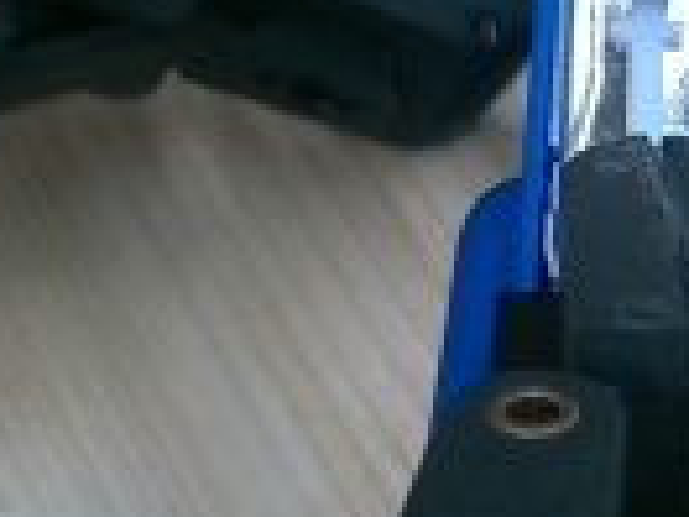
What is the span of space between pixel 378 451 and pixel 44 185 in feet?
0.211

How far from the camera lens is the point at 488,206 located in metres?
0.141

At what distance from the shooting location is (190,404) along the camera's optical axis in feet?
0.512

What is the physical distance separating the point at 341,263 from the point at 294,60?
0.117 feet

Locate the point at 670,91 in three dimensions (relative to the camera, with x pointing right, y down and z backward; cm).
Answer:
(3.0, -1.5, -10.2)

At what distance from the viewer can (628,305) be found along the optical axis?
0.076 metres

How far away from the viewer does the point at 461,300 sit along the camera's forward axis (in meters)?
0.131

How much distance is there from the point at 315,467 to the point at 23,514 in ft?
0.127

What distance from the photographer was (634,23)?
0.342 feet

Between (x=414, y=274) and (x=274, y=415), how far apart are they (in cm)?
2.6

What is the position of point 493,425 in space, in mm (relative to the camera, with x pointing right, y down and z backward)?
(9, 10, -70)

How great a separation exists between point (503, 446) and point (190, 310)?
0.097m

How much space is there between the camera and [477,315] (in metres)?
0.127

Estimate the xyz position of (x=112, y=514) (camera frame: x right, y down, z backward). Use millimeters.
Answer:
(-28, 32, -154)

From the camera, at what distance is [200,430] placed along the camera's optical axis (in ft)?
0.508

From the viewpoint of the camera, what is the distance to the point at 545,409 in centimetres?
7.3

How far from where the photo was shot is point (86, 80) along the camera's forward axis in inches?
4.79
